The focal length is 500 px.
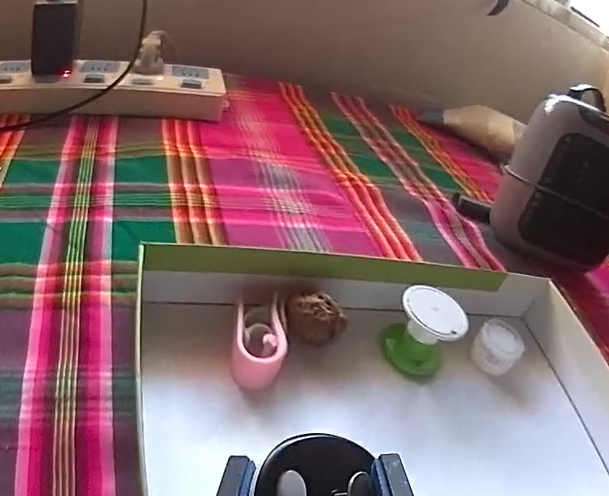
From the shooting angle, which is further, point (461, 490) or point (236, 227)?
point (236, 227)

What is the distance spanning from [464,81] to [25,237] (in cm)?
57.4

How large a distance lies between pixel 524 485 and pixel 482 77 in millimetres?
571

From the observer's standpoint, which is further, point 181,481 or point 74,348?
point 74,348

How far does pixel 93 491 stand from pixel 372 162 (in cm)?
35.1

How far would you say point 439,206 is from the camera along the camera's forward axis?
15.53 inches

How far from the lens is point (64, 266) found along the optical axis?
0.760 ft

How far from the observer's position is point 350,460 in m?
0.111

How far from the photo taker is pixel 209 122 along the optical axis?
411mm

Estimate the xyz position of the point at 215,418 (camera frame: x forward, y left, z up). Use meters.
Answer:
(0.186, 0.036, -0.067)

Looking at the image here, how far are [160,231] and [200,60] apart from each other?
0.340 meters

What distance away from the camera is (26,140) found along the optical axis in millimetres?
324

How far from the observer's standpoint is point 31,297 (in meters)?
0.211

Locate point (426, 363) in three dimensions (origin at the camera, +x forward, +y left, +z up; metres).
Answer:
(0.239, -0.062, -0.057)

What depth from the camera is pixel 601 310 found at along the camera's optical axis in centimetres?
35.6

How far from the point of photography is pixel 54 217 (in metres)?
0.261

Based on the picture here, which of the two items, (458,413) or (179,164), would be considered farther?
(179,164)

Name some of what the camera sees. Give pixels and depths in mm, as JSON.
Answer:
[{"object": "walnut", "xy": [316, 316], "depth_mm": 218}, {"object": "small white jar", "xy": [498, 346], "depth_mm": 246}, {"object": "pink clip", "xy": [260, 344], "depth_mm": 212}, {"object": "green-and-white spool", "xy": [421, 332], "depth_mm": 228}]
